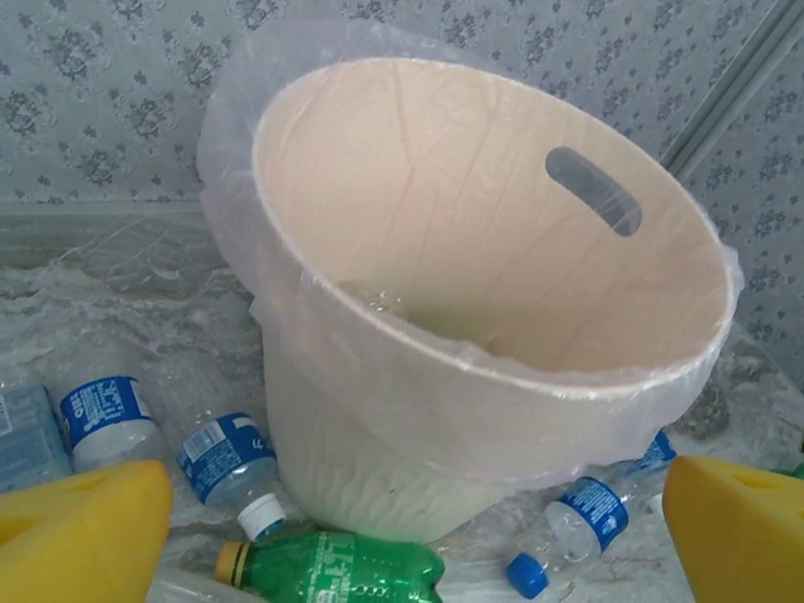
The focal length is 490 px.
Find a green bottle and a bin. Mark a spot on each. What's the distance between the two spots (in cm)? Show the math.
Green bottle: at (322, 565), depth: about 33.5 cm
Bin: at (568, 285), depth: about 39.5 cm
Difference across the image: about 27.0 cm
Depth difference = 39.5 - 33.5 = 6.0 cm
Total distance = sqrt(difference across the image^2 + depth difference^2) = sqrt(27.0^2 + 6.0^2) = 27.7 cm
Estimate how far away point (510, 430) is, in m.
0.194
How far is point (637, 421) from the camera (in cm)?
19.9
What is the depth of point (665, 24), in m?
0.661
